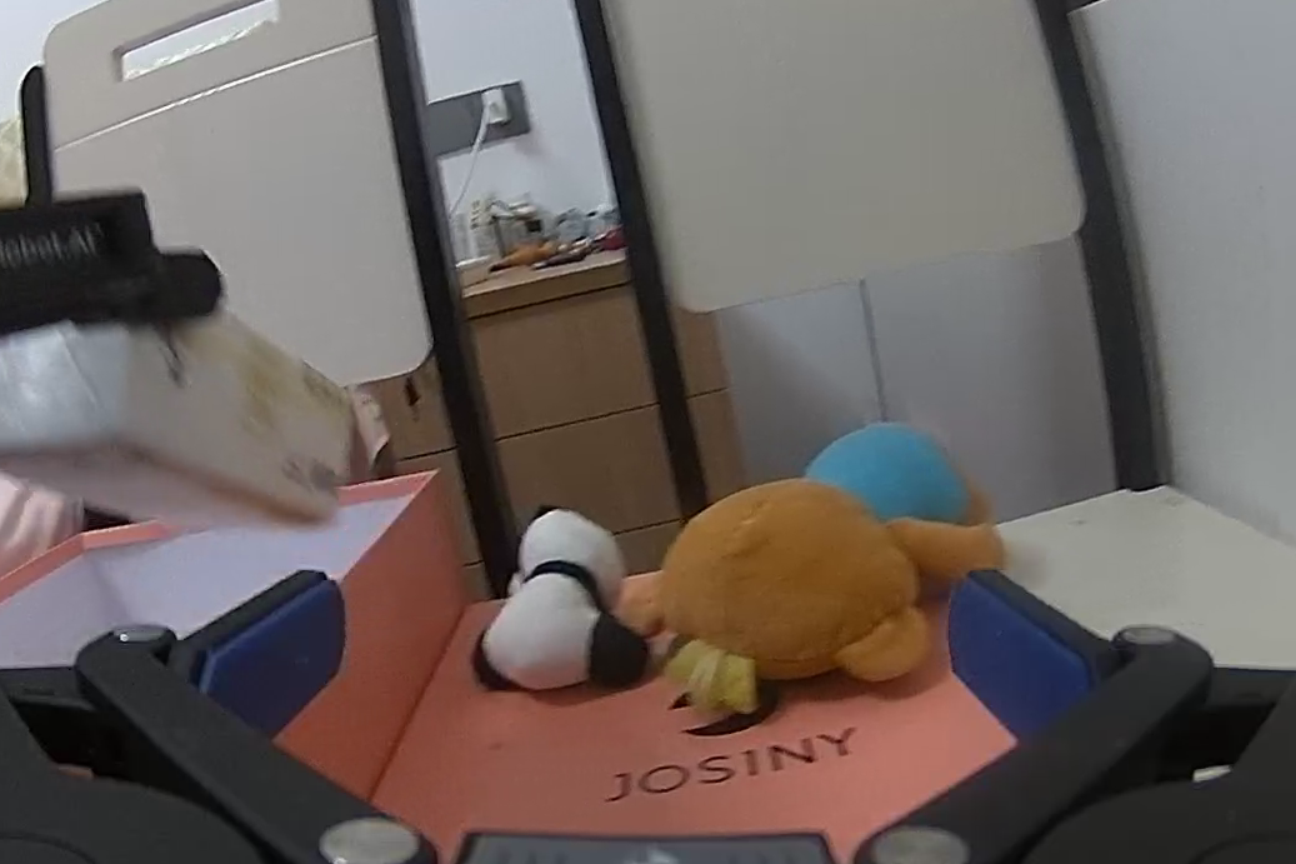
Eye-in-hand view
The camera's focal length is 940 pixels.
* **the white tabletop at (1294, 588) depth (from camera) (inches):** 15.5
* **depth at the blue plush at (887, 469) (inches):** 18.1
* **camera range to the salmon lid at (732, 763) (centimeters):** 33.7
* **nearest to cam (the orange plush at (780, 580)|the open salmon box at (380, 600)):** orange plush
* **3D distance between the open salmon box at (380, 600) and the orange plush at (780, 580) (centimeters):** 19.7
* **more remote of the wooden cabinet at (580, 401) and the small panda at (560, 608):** wooden cabinet
